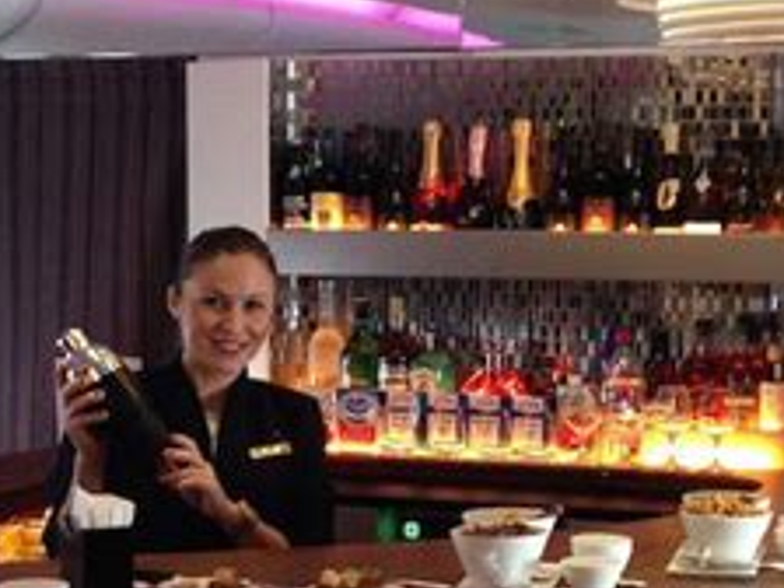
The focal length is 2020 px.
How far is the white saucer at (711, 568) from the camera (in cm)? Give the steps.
Edge pixels: (668, 560), (759, 570)
Actual size ≈ 15.2 cm
Size in the image = √((759 − 668)² + (570 − 560)²) = 92 px
Distance = focal length × actual size ÷ size in the image = 2020 × 15.2 ÷ 92 = 333.7 cm
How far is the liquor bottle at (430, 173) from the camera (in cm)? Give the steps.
Edge pixels: (437, 119), (431, 227)
Actual size ≈ 30.1 cm
Size in the image = √((437 − 431)² + (227 − 119)²) = 108 px
Distance = focal length × actual size ÷ size in the image = 2020 × 30.1 ÷ 108 = 563.0 cm
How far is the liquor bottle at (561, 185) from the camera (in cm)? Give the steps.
Edge pixels: (562, 130), (562, 229)
Actual size ≈ 27.5 cm
Size in the image = 229 − 130 = 99 px
Distance = focal length × actual size ÷ size in the image = 2020 × 27.5 ÷ 99 = 561.1 cm
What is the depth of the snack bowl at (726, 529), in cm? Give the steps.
Edge pixels: (679, 515), (773, 515)
Actual size ≈ 15.6 cm
Size in the image = 773 − 679 = 94 px
Distance = focal length × actual size ÷ size in the image = 2020 × 15.6 ÷ 94 = 335.2 cm
